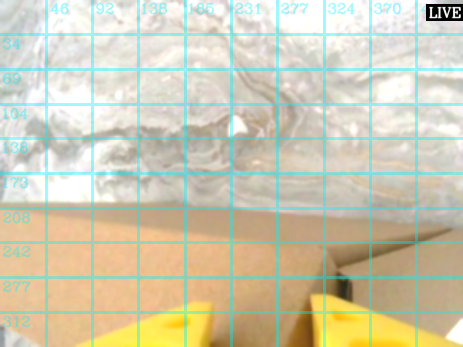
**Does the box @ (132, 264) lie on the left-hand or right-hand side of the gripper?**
In this image, the box @ (132, 264) sits on the gripper's left.

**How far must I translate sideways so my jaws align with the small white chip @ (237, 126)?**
Laterally, the small white chip @ (237, 126) lies away from the gripper tips by 1.6 cm to the left.

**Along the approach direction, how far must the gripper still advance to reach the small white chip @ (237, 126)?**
The forward distance from the fingertips along the gripper's axis to the small white chip @ (237, 126) is 24.7 cm.

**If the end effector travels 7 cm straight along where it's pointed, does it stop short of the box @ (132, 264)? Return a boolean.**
False

